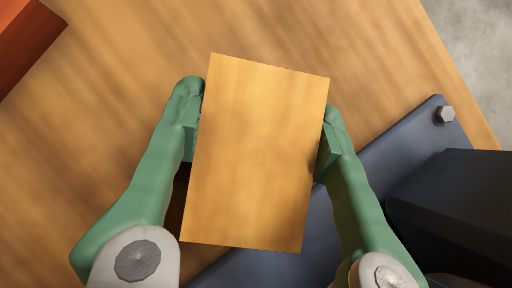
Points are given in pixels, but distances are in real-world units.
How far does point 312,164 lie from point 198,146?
0.187 feet

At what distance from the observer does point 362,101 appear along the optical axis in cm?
21.8

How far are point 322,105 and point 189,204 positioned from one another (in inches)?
3.19

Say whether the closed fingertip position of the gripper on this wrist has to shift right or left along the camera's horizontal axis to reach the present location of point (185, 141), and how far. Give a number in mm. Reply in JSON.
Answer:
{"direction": "left", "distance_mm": 32}

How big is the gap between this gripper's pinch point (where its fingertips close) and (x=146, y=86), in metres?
0.111

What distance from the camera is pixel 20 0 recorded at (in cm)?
14.5

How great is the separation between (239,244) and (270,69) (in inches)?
3.41

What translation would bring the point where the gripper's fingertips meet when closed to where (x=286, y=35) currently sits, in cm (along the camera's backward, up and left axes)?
(-7.1, 7.9, -2.5)

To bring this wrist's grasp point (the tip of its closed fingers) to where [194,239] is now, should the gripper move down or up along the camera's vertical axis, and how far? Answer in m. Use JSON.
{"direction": "down", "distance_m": 0.062}

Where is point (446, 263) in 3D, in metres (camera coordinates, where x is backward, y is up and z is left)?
(-0.165, -0.085, -0.135)

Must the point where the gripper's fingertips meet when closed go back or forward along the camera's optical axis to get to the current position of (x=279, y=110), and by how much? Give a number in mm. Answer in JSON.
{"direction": "back", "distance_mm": 20}

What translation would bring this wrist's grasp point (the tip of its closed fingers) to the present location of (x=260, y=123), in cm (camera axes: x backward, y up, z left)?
(2.1, -0.7, -0.1)

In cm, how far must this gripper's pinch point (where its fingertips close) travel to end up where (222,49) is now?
9.5

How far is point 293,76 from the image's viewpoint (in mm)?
115

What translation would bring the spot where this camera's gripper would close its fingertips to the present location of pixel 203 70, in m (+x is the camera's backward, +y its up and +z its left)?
(-0.062, 0.045, 0.046)

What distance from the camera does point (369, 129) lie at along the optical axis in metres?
0.220

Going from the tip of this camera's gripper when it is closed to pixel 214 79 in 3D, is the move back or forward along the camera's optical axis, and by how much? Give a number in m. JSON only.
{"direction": "back", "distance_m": 0.025}

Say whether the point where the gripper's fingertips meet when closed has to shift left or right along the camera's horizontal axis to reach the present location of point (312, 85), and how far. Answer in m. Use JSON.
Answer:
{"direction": "right", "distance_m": 0.027}

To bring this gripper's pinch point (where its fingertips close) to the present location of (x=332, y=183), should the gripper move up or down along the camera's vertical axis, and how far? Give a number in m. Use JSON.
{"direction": "down", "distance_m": 0.035}

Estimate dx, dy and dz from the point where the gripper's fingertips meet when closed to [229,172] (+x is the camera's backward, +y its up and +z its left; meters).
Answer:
(0.023, -0.031, 0.014)
